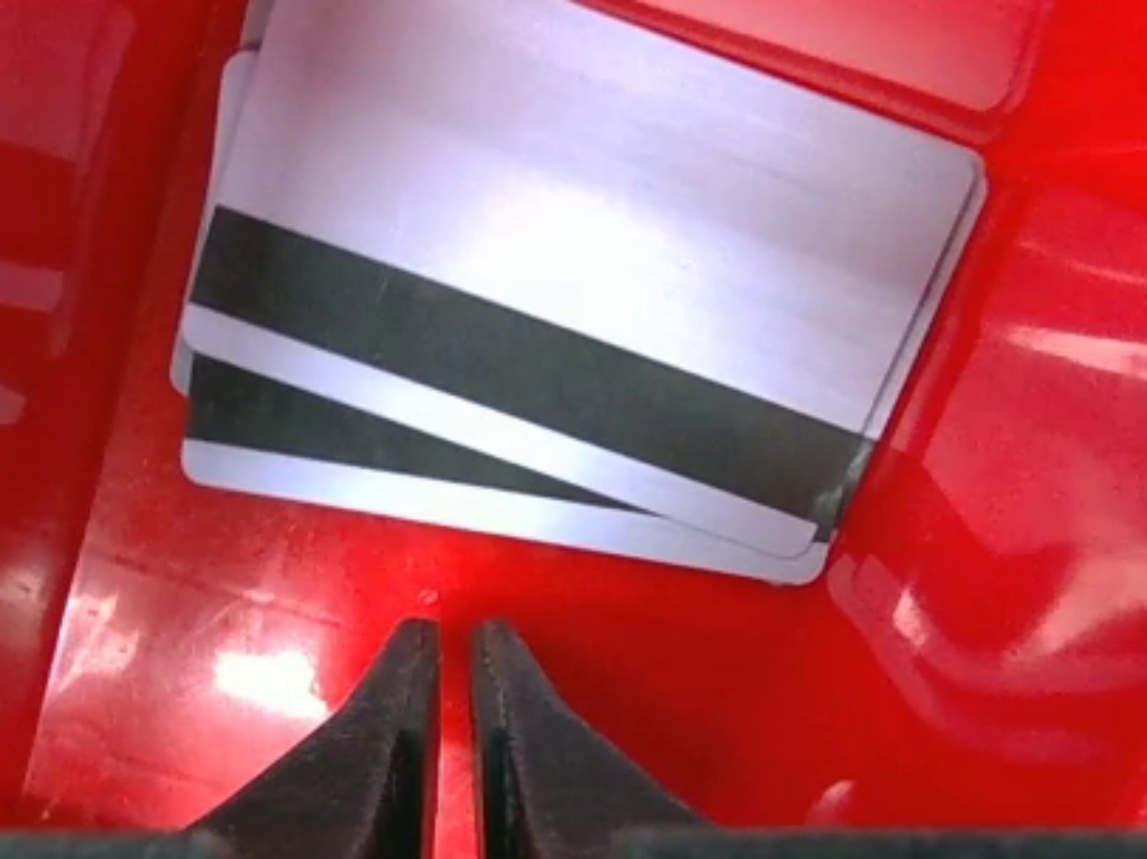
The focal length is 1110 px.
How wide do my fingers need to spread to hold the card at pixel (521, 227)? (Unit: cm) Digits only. 5.5
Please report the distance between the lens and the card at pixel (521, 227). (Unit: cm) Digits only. 13.8
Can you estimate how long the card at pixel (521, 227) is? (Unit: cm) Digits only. 8.9
